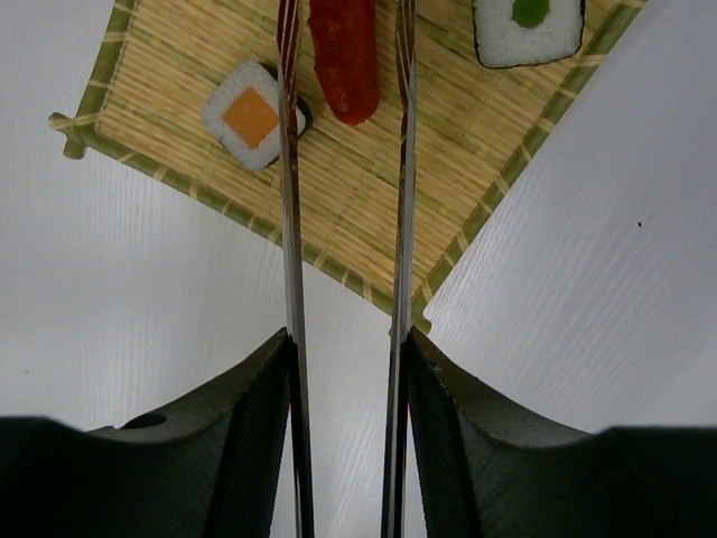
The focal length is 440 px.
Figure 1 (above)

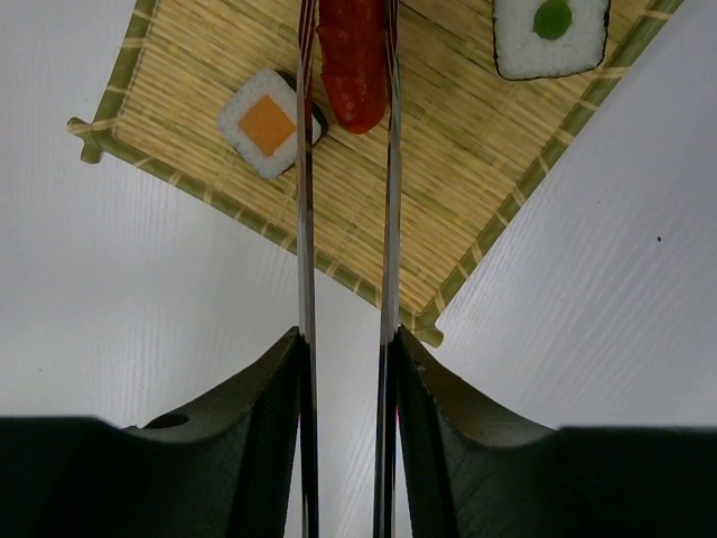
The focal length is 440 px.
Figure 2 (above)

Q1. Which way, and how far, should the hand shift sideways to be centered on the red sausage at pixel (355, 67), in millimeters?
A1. Right: 3 mm

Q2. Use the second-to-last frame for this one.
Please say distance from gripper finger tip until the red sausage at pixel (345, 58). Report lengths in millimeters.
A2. About 119 mm

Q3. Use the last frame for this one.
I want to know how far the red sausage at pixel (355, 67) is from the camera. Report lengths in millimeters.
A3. About 181 mm

